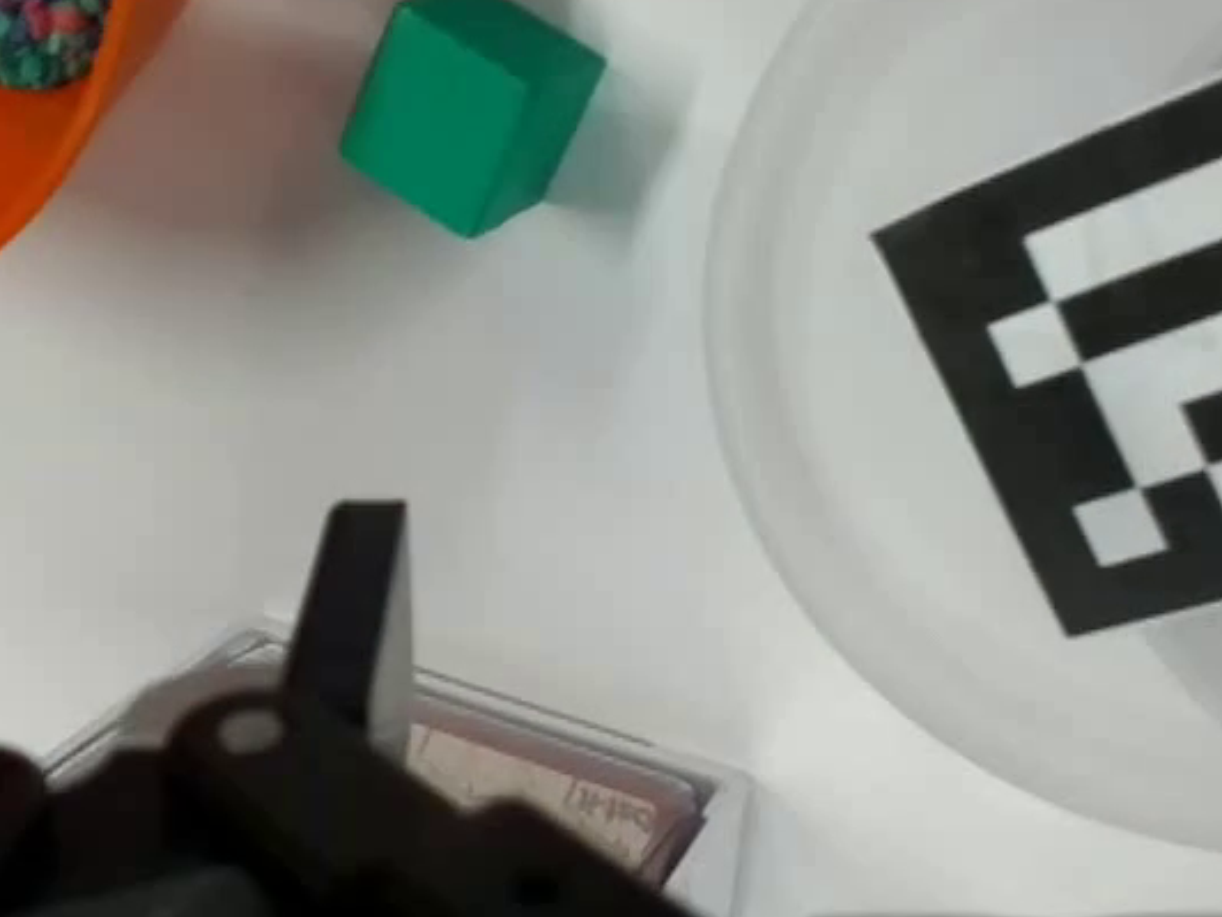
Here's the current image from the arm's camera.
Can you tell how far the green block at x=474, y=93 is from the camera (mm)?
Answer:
Around 271 mm
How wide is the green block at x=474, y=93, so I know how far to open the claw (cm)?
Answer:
Around 3.7 cm
